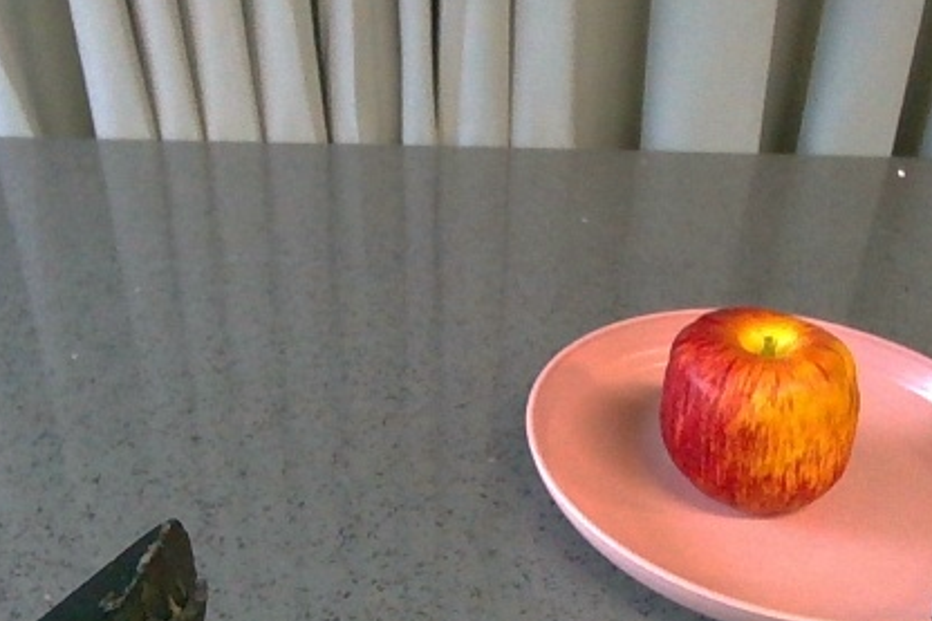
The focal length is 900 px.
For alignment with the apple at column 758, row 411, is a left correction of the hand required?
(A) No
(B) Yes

A

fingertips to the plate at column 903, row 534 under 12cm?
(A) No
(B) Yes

A

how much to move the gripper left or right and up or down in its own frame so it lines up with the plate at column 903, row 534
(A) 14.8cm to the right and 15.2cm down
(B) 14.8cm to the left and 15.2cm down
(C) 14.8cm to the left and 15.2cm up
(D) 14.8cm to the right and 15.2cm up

A

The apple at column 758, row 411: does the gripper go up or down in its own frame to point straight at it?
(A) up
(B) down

B

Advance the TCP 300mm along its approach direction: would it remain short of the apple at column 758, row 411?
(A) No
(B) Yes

A

